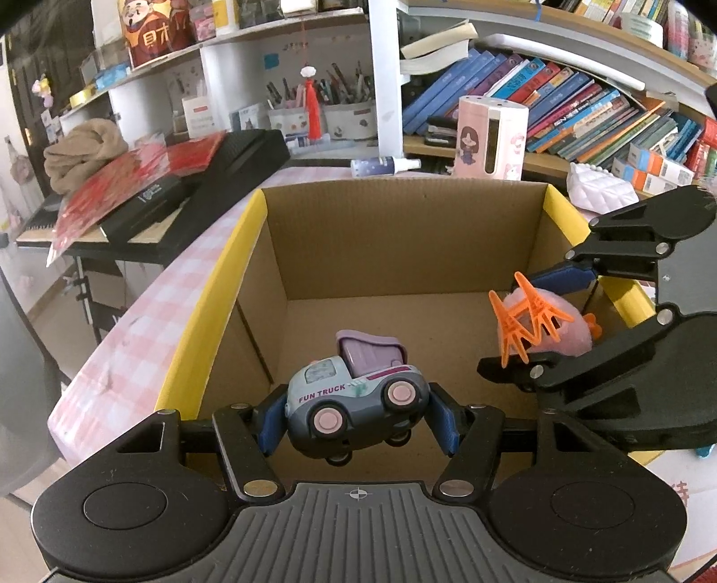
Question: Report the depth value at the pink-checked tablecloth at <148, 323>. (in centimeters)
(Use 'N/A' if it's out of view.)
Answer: 30.5

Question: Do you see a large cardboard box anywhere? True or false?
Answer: true

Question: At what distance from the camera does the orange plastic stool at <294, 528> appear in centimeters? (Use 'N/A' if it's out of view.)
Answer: N/A

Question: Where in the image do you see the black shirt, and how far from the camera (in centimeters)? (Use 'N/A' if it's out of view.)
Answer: N/A

